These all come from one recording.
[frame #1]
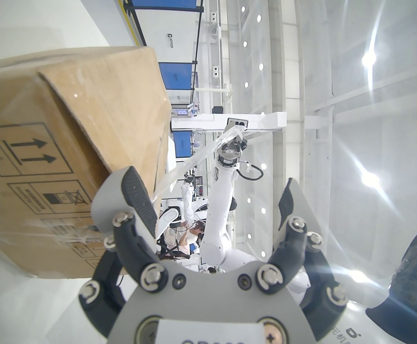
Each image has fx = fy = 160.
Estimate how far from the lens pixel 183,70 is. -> 3.67 metres.
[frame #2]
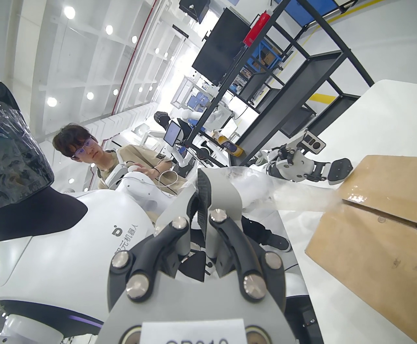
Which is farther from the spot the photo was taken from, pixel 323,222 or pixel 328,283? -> Pixel 328,283.
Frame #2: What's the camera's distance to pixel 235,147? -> 1.00 metres.
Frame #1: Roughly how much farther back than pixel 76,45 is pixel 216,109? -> 5.64 metres.
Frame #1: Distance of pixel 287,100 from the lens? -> 4.42 metres.
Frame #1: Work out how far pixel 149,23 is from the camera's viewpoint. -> 2.39 metres.
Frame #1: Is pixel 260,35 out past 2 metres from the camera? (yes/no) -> Yes.
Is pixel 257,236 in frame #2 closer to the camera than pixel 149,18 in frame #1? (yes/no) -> Yes.
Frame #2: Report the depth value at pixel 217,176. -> 0.11 metres.
